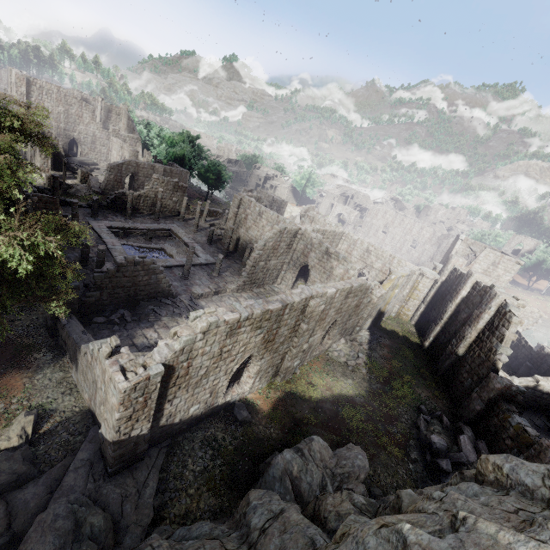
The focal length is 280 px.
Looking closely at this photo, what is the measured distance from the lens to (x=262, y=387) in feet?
55.3

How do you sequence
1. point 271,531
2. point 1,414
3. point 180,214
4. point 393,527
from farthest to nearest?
point 180,214
point 1,414
point 271,531
point 393,527

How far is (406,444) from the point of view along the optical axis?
1596 cm

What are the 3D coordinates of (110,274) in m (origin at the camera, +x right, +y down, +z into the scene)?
(-10.07, -0.03, 16.83)

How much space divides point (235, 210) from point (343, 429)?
26152mm

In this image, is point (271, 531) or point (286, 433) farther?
point (286, 433)

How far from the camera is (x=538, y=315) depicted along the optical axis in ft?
108

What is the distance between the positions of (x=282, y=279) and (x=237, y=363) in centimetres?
1749

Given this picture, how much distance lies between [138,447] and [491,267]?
38415 millimetres

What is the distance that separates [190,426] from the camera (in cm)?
1328

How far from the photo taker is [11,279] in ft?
35.5

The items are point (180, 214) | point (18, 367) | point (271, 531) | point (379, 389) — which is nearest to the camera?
point (271, 531)

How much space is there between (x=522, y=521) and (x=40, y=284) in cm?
1637

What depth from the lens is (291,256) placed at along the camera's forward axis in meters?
28.8

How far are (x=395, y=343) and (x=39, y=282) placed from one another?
88.1ft

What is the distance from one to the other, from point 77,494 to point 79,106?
63.7 meters

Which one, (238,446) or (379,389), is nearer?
(238,446)

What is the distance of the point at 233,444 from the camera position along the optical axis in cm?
1323

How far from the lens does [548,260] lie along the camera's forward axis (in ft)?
201

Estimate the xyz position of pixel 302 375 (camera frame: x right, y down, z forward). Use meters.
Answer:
(1.91, 6.85, 18.81)

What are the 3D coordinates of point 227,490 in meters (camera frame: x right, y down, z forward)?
(-1.99, 8.97, 11.45)

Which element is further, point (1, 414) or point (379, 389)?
point (379, 389)

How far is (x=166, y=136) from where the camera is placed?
65.1 meters
